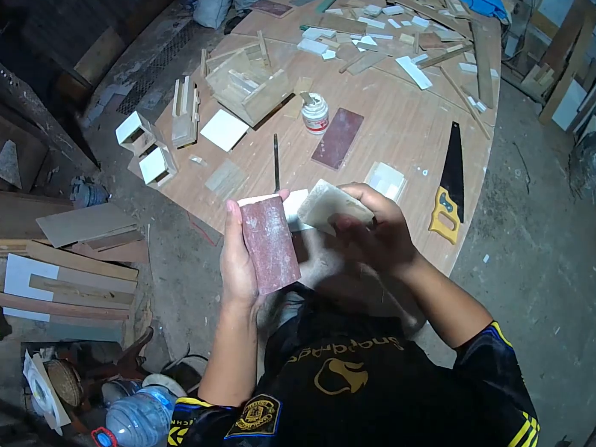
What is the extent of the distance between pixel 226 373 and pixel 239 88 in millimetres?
850

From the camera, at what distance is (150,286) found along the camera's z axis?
5.222ft

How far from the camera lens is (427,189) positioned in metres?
0.73

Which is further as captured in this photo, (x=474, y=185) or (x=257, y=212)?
(x=474, y=185)

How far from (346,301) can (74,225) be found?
1792 mm

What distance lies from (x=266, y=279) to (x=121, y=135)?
841 mm

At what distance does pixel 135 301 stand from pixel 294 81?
172.7 centimetres

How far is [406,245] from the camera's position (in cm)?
27.9

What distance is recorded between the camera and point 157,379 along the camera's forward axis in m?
0.98

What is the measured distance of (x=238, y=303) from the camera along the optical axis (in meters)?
0.28

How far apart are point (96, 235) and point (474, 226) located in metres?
2.47

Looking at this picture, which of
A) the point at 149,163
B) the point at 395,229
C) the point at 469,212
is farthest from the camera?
the point at 149,163

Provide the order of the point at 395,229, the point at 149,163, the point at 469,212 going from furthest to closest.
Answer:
the point at 149,163 → the point at 469,212 → the point at 395,229

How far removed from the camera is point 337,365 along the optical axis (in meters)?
0.32

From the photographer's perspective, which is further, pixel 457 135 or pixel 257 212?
pixel 457 135

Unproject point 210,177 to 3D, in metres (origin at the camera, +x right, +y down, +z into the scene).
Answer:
(-0.290, -0.153, 0.832)

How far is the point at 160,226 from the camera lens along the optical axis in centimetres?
166.6

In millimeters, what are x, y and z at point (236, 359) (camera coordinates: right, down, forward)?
(-78, 178, 306)

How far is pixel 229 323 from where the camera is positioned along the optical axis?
290 mm

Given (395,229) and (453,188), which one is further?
(453,188)

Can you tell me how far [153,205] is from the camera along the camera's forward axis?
172.4 centimetres

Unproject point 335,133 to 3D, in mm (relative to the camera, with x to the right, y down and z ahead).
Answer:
(121, -279, 784)

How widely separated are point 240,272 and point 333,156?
59.4 cm
